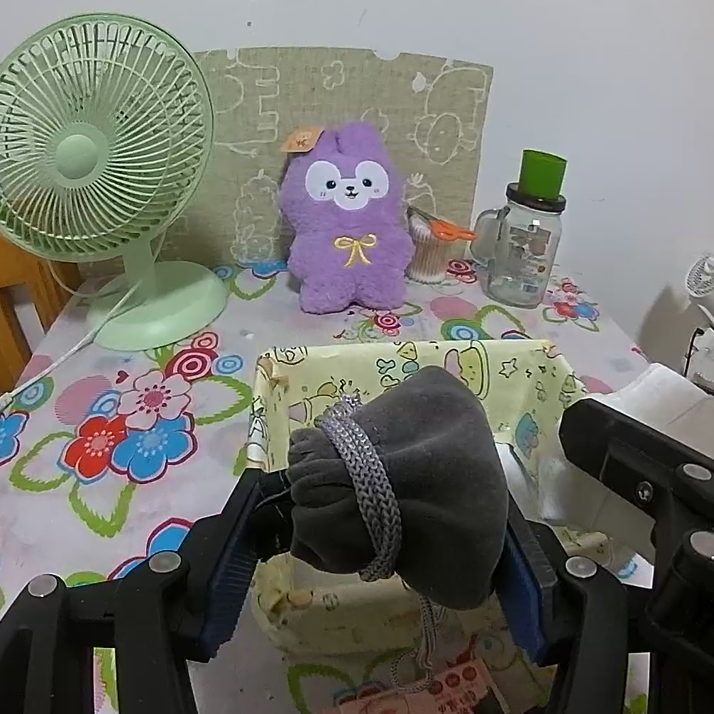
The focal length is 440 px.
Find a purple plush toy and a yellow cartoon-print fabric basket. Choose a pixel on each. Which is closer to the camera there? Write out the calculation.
Purple plush toy: pixel (349, 224), depth: about 43.9 cm
Yellow cartoon-print fabric basket: pixel (278, 381), depth: about 25.3 cm
Comparison: 25.3 < 43.9
Closer: yellow cartoon-print fabric basket
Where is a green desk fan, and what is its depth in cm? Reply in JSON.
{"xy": [94, 153], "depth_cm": 24.7}
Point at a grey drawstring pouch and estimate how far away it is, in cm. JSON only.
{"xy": [407, 479], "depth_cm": 8.9}
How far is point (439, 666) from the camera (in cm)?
20.0
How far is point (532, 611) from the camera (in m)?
0.065
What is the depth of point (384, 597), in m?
0.144
